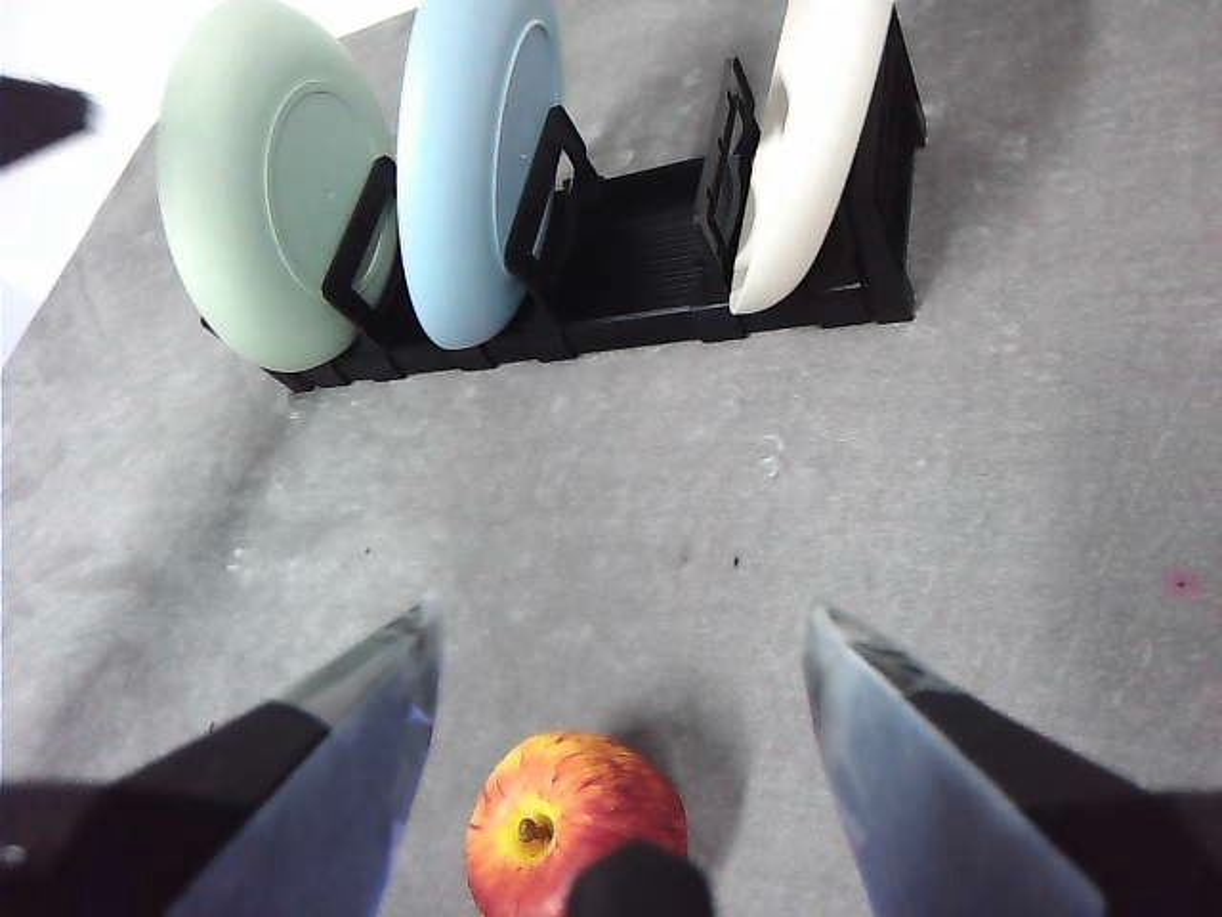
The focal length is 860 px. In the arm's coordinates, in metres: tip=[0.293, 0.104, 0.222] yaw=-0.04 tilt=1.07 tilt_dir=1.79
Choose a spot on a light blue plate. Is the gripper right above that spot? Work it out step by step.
Light blue plate: at (482, 77)
Spot straight below the gripper: (884, 880)
Gap right in the picture ≈ -0.080 m
Gap up in the picture ≈ 0.267 m
Picture right, in the arm's axes = (cos(yaw), sin(yaw)) = (cos(-0.04), sin(-0.04)) = (0.999, -0.040)
Picture up, in the arm's axes = (-sin(yaw), cos(yaw)) = (0.040, 0.999)
Move = gap right × picture right + gap up × picture up = -0.080 × (0.999, -0.040) + 0.267 × (0.040, 0.999) = (-0.069, 0.270) m
Target = tip + move = (0.293, 0.104) + (-0.069, 0.270) = (0.224, 0.374) m
Distance to move = √((-0.069)² + 0.270²) = 0.279 m
Lined up (within 0.02 m)? 0.279 ≥ 0.02, so no
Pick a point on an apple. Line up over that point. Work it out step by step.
Apple: at (566, 797)
Spot straight below the gripper: (884, 880)
Gap right in the picture ≈ -0.087 m
Gap up in the picture ≈ 0.020 m
Picture right, in the arm's axes = (cos(yaw), sin(yaw)) = (cos(-0.04), sin(-0.04)) = (0.999, -0.040)
Picture up, in the arm's axes = (-sin(yaw), cos(yaw)) = (0.040, 0.999)
Move = gap right × picture right + gap up × picture up = -0.087 × (0.999, -0.040) + 0.020 × (0.040, 0.999) = (-0.086, 0.023) m
Target = tip + move = (0.293, 0.104) + (-0.086, 0.023) = (0.207, 0.127) m
Distance to move = √((-0.086)² + 0.023²) = 0.089 m
Lined up to begin with (within 0.02 m)? 0.089 ≥ 0.02, so no
